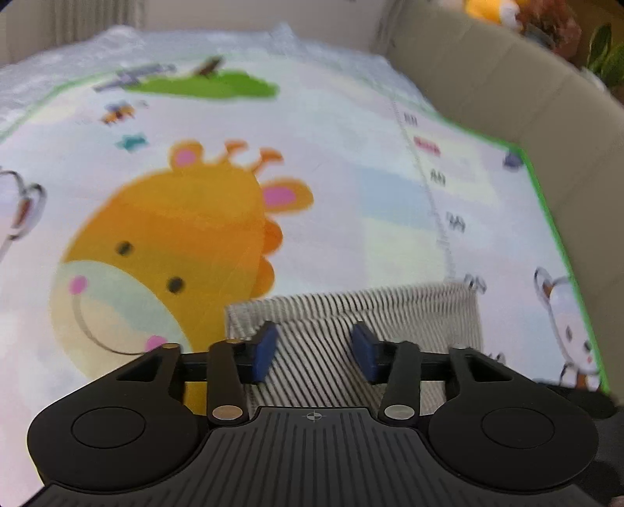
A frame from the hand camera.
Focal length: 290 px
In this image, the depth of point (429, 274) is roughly 289 millimetres.
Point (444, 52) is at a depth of 655 millimetres.
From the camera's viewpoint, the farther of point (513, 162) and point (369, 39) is point (369, 39).
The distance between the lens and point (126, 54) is 493 millimetres.
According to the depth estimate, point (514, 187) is 449 millimetres from the camera.
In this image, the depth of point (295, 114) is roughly 407 millimetres.
